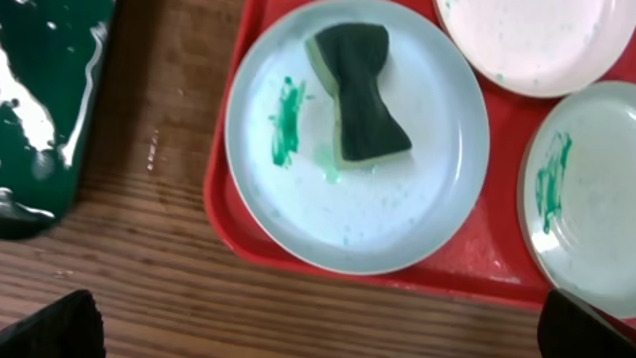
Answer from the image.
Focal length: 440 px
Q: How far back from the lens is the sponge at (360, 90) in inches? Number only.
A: 10.9
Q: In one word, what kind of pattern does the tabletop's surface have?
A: Woodgrain
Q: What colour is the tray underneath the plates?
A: Bright red
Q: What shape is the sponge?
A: It is shaped like a bow tie, narrow in the middle and wider at both ends.
